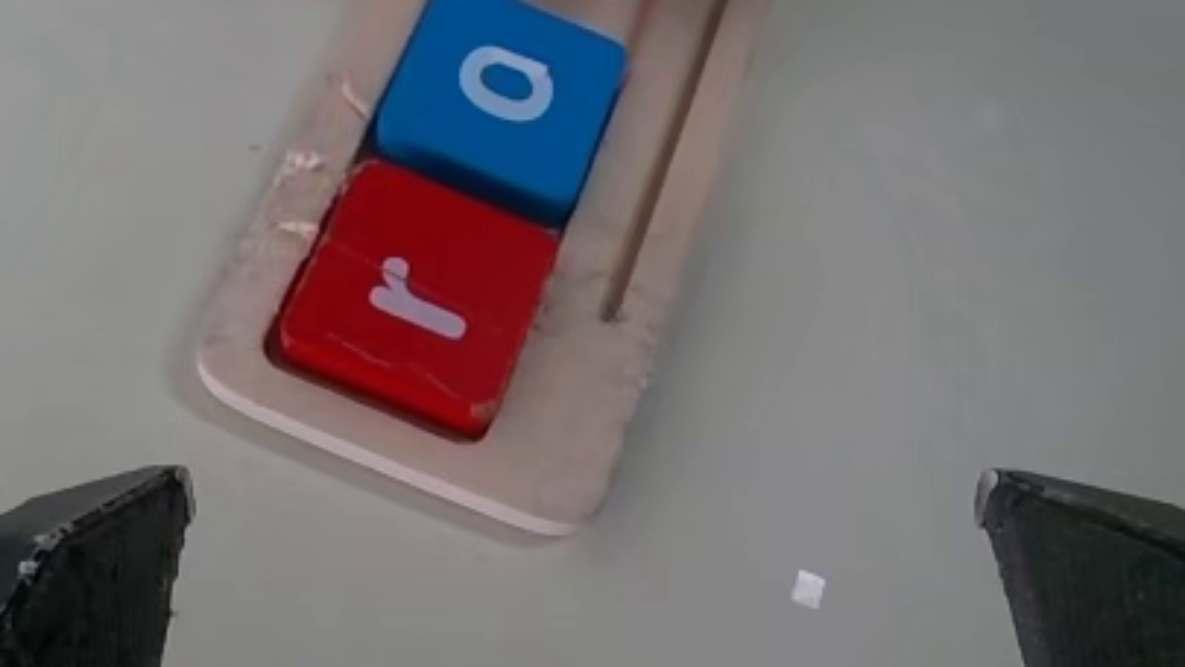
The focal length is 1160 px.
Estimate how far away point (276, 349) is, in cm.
15.1
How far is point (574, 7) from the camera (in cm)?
17.9
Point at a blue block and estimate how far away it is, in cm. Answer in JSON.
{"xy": [498, 100], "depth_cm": 16.7}
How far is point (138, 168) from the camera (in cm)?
15.6
